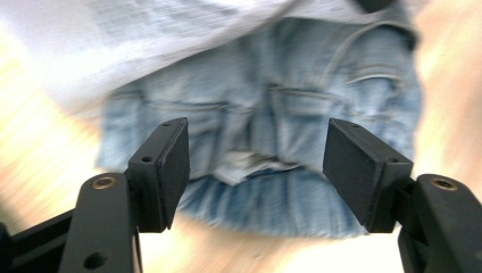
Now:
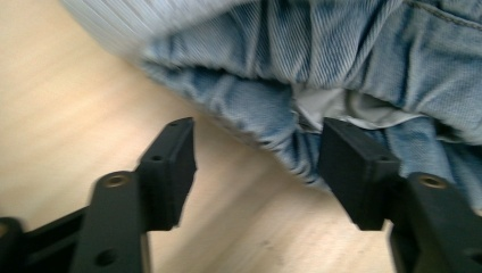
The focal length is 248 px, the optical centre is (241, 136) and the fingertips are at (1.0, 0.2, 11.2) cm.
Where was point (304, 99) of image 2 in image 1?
[262, 145]
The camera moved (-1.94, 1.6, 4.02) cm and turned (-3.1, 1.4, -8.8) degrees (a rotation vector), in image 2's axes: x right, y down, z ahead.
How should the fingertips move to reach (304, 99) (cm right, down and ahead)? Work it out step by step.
In image 1: (262, 145)
Lens distortion: small
With the camera's turn undone = (262, 145) rotated by (3.1, -1.4, 8.8) degrees = (255, 134)
Shift in x = 255 - 304 = -49 px
Pixels from centre = 255 - 241 = 14 px
Depth = (focal length * move right - pixels from centre * move ahead) / shift = (248 * (-1.94) - 14 * 4.02) / (-49) = (-481.12 - 56.28) / (-49) = -537.4 / (-49) = 11.0 cm
Right of the camera = (x - centre x) * depth / focal length = (304 - 241) * 11.0 / 248 = 2.8 cm
Down from the camera = (y - centre y) * depth / focal length = (99 - 136) * 11.0 / 248 = -1.6 cm
Offset = (right, down, depth) - fingertips = (2.8, -1.6, 11.0) - (1.0, 0.2, 11.2) = (1.8, -1.8, -0.2) cm
Between the fingers? no
